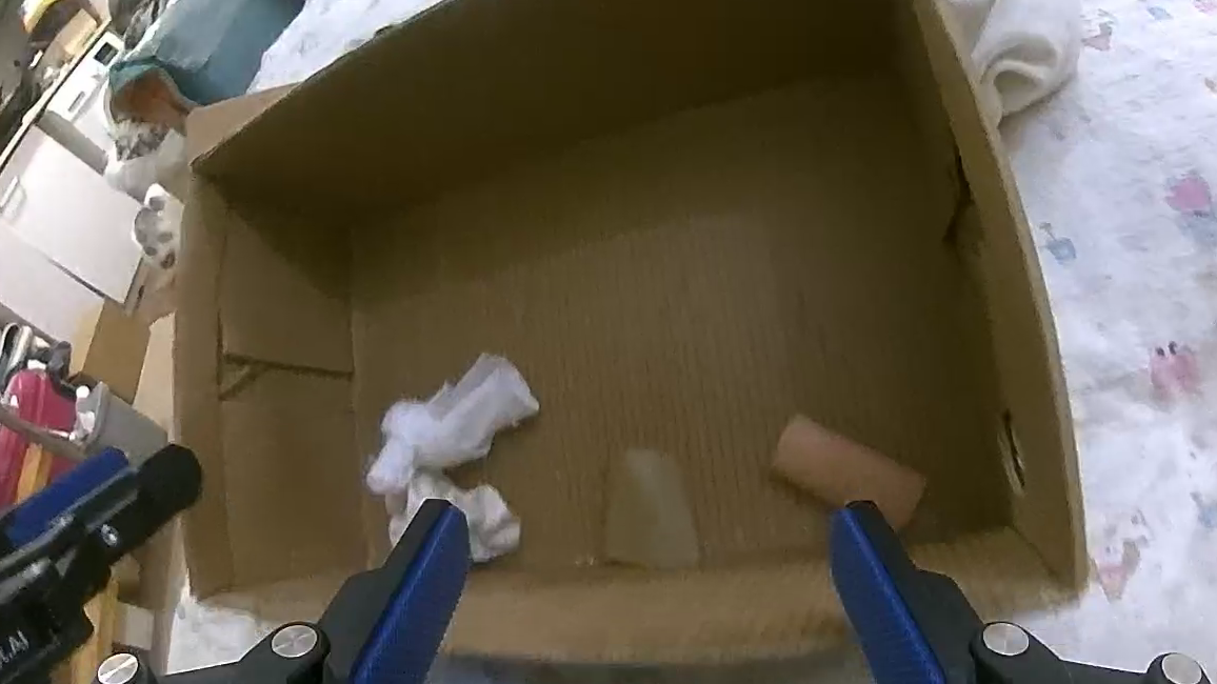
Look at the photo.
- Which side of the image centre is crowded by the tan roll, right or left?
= right
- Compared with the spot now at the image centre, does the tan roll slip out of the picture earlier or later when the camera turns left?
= earlier
